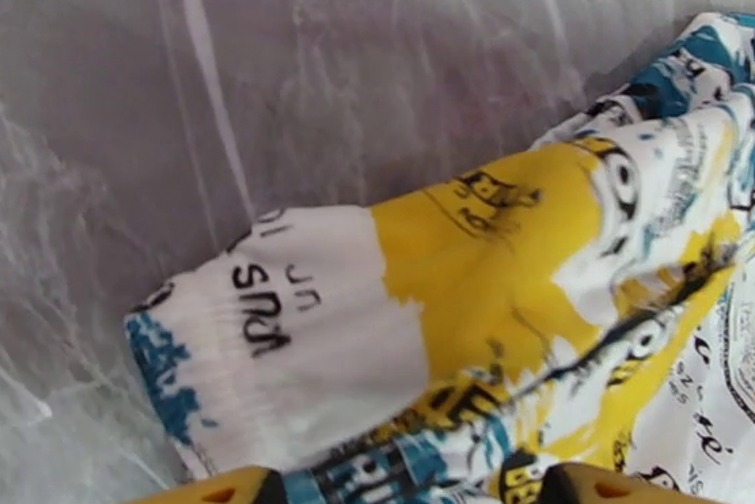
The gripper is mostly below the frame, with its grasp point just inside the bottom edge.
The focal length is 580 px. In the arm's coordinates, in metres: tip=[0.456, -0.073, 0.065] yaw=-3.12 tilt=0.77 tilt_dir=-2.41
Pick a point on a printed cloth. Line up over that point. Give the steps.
Printed cloth: pixel (595, 296)
Spot straight below the gripper: (370, 452)
Gap right in the image ≈ 0.062 m
Gap up in the image ≈ 0.027 m
Image right, in the arm's axes = (cos(yaw), sin(yaw)) = (cos(-3.12), sin(-3.12)) = (-1.000, -0.022)
Image up, in the arm's axes = (-sin(yaw), cos(yaw)) = (0.022, -1.000)
Move = gap right × image right + gap up × image up = 0.062 × (-1.000, -0.022) + 0.027 × (0.022, -1.000) = (-0.061, -0.028) m
Target = tip + move = (0.456, -0.073) + (-0.061, -0.028) = (0.395, -0.101) m
Length of the move = √((-0.061)² + (-0.028)²) = 0.067 m
Lined up already (within 0.02 m)? 0.067 ≥ 0.02, so no
